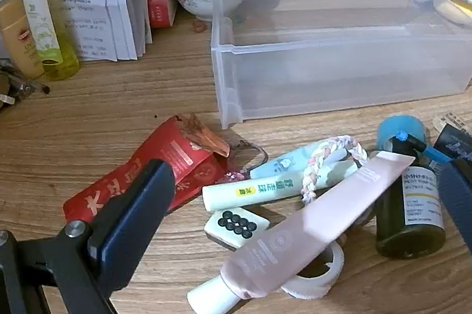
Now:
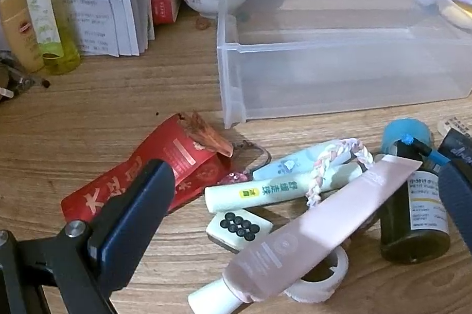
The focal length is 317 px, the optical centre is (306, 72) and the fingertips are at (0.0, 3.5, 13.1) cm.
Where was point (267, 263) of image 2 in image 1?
[264, 260]
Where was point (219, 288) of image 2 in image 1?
[216, 285]
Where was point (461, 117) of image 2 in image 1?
[457, 113]
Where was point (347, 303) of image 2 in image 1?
[343, 299]
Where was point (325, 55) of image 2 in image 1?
[322, 55]
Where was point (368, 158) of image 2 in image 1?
[363, 154]
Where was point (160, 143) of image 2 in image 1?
[158, 145]
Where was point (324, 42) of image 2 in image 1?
[321, 42]
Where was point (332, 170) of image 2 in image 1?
[327, 167]
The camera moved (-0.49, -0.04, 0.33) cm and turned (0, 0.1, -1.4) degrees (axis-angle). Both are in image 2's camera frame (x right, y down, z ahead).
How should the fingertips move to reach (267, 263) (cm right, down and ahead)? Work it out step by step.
Match in image 1: (264, 260)
Lens distortion: too large to triangulate
Depth by eye ≈ 13.8 cm
Right of the camera ≈ -2.0 cm
Down from the camera ≈ 9.6 cm
Offset = (right, down, depth) − fingertips = (-2.0, 9.6, 13.8) − (0.0, 3.5, 13.1) = (-2.0, 6.1, 0.7) cm
Is that point where the fingertips would close? no
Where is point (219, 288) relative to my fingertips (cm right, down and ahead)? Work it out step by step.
Match in image 1: (216, 285)
Lens distortion: too large to triangulate
Depth by eye ≈ 12.7 cm
Right of the camera ≈ -4.4 cm
Down from the camera ≈ 10.8 cm
Offset = (right, down, depth) − fingertips = (-4.4, 10.8, 12.7) − (0.0, 3.5, 13.1) = (-4.4, 7.3, -0.4) cm
Is that point where the fingertips would close? no
